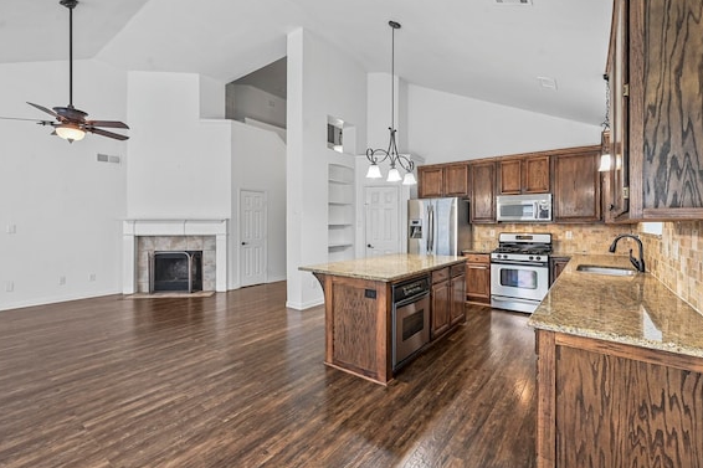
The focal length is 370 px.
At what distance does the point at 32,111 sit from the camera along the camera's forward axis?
5.45 meters

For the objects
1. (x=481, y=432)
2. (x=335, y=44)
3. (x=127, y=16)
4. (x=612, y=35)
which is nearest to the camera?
(x=612, y=35)

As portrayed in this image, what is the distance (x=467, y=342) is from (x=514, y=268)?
186 cm

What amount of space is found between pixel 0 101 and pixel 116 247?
2.69m

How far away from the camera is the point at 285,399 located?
9.06ft

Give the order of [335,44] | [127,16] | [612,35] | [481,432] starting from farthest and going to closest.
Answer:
[335,44]
[127,16]
[481,432]
[612,35]

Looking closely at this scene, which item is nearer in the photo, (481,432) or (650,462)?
(650,462)

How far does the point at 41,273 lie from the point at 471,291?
6.78 meters

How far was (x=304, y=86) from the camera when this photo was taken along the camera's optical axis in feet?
18.1

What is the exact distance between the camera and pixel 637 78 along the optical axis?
1323 mm

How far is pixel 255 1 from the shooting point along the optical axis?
479cm

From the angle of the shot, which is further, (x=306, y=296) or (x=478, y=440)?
(x=306, y=296)

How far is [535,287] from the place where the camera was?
17.3 feet

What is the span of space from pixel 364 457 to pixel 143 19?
6029 mm

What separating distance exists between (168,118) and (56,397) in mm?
5380

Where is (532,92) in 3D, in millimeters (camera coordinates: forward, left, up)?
(4765, -2340, 1838)

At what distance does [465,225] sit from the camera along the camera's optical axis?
608 cm

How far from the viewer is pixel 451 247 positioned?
5840 millimetres

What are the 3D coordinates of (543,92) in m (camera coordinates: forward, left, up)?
(4.60, -2.40, 1.77)

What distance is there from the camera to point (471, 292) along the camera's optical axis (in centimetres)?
586

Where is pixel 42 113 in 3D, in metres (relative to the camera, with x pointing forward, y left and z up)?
(5.57, 4.80, 1.88)

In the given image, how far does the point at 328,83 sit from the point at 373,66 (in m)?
1.08
